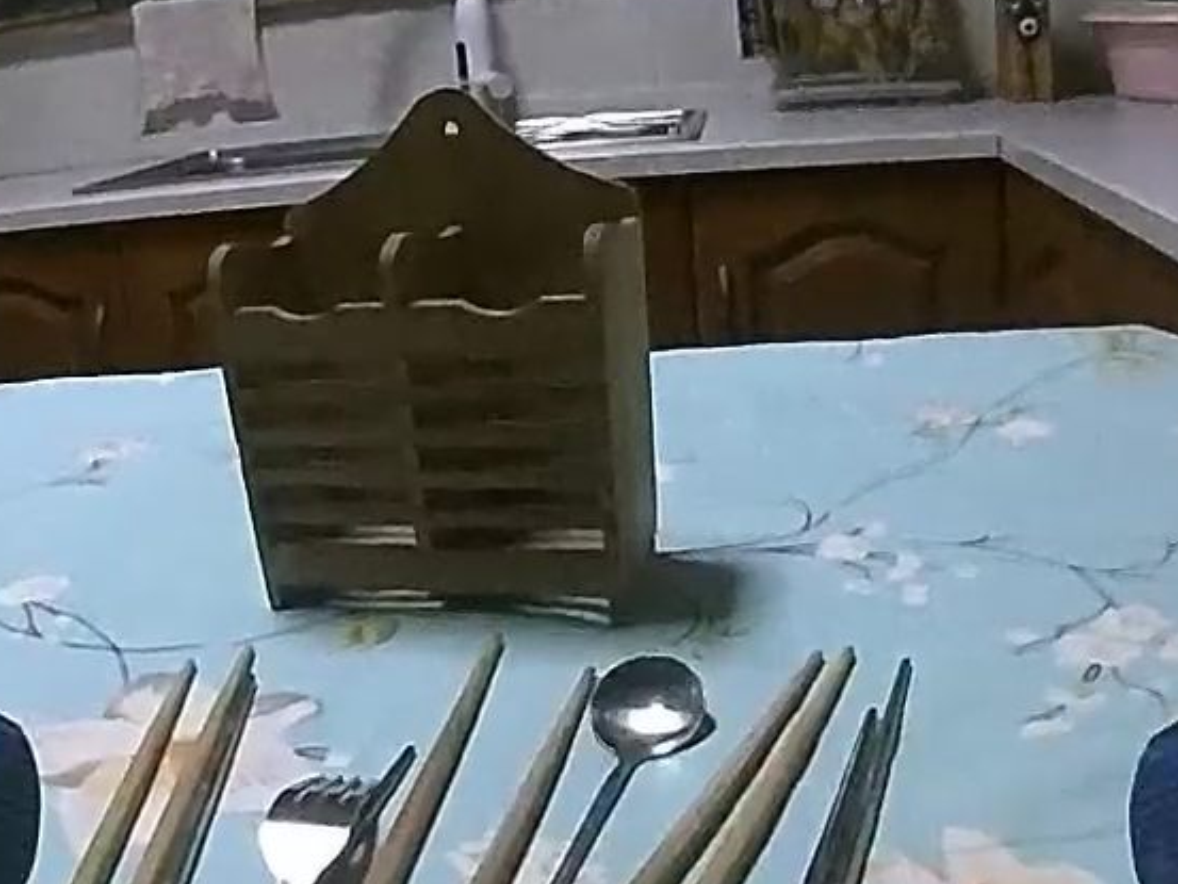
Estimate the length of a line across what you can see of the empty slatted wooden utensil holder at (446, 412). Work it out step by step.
Real size ~ 19.4 cm
Edge pixels: (420, 96), (439, 609)
Apparent size = sqrt((439 - 420)**2 + (609 - 96)**2) = 513 px
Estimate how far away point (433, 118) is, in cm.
49.7
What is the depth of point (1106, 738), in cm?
34.0
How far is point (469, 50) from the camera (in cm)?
187.2
